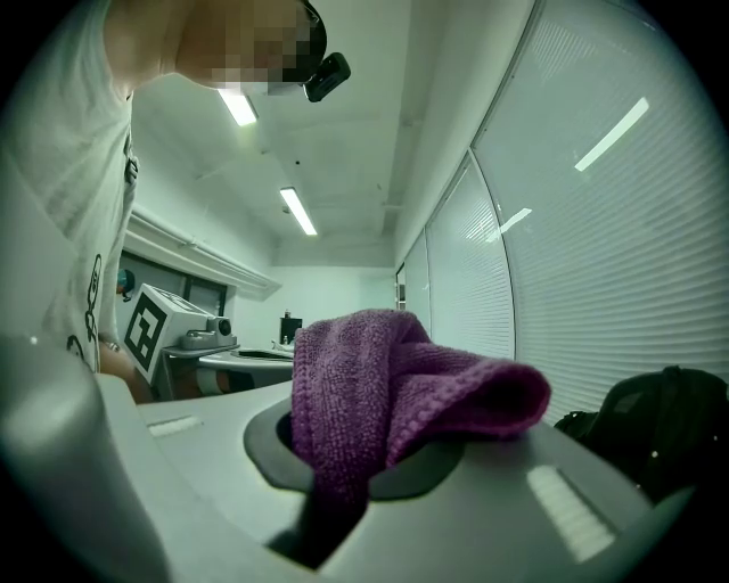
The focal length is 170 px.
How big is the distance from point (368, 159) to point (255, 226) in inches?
109.23

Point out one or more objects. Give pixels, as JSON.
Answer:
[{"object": "purple cloth", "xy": [394, 376]}]

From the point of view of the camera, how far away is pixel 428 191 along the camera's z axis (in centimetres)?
170.2

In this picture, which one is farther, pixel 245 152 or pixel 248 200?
pixel 248 200

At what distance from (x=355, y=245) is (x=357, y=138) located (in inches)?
99.60

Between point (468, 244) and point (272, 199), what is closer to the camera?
point (468, 244)

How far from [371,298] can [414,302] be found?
1.555m

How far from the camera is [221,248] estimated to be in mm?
2517

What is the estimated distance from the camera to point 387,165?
218.0 cm

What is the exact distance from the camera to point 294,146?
5.925ft

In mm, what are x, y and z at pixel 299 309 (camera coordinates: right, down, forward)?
(-1483, 547, 3885)

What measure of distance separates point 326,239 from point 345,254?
647mm

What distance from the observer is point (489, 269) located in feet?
2.862

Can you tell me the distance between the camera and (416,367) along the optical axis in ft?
0.233

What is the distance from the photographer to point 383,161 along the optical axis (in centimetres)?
210.4

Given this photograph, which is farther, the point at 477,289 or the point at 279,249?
the point at 279,249

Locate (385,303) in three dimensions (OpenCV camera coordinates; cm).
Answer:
(53.3, 39.8, 385.4)

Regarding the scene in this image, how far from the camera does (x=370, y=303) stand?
3865 mm
